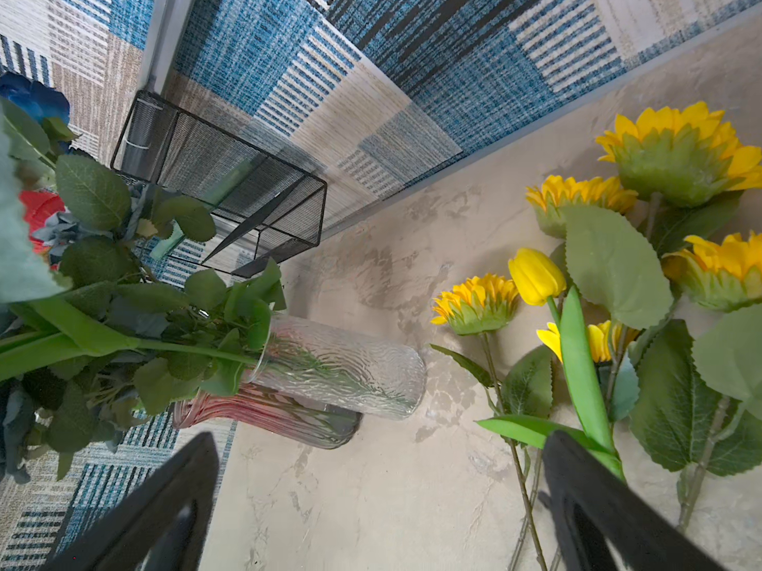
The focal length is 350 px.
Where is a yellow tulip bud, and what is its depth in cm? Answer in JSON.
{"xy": [539, 278], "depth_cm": 27.5}
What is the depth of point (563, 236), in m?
0.322
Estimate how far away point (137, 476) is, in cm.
72.1
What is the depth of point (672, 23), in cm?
33.5
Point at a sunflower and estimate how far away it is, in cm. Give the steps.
Position in the image: (680, 153)
Opposite edges: (674, 109), (696, 205)
Apparent size = √((696 - 674)² + (205 - 109)²) = 98 px
Actual size ≈ 6.5 cm
Depth = focal length · actual size / apparent size = 350 · 6.5 / 98 = 23.2 cm
